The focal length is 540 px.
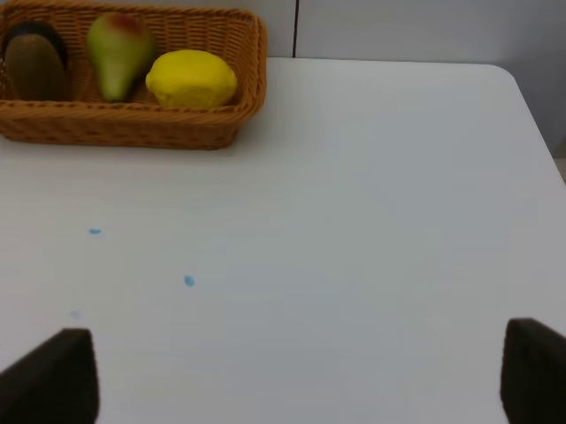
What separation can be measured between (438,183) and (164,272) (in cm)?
28.1

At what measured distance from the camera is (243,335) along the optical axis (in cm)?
41.5

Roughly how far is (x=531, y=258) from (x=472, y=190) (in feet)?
0.291

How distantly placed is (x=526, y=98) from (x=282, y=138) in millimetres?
369

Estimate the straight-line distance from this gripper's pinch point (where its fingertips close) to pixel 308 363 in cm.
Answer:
29.4

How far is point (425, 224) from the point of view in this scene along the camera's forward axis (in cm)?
50.2

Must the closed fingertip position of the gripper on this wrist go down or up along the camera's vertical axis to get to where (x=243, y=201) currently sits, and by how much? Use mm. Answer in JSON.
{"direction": "up", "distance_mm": 40}

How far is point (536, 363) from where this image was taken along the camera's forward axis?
0.341 feet

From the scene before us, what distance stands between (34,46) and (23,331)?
0.266 metres

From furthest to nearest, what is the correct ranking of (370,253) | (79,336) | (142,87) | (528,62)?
1. (528,62)
2. (142,87)
3. (370,253)
4. (79,336)

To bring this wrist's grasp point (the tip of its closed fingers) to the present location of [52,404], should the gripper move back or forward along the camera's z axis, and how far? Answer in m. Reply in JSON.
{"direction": "back", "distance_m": 0.021}

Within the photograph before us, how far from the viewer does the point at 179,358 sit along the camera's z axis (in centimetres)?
39.9

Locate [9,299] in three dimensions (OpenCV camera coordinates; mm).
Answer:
(-214, 67, 423)

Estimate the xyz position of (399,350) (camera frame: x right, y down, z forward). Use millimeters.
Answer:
(87, 105, 414)

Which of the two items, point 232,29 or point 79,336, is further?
point 232,29

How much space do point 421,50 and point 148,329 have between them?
18.63 inches

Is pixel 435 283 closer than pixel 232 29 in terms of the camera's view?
Yes

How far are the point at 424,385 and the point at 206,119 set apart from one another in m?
0.288

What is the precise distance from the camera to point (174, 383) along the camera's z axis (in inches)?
15.21

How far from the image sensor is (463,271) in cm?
46.9

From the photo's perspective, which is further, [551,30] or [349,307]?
[551,30]

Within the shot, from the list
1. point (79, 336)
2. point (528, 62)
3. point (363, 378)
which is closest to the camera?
point (79, 336)

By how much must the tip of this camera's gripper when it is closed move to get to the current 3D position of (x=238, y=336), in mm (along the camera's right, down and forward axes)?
(-39, 65, 294)

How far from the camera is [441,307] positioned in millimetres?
443

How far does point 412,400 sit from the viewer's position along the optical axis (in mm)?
389

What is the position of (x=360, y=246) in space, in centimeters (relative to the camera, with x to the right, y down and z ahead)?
(6.7, 3.0, 48.1)

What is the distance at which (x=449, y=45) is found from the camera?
0.665m
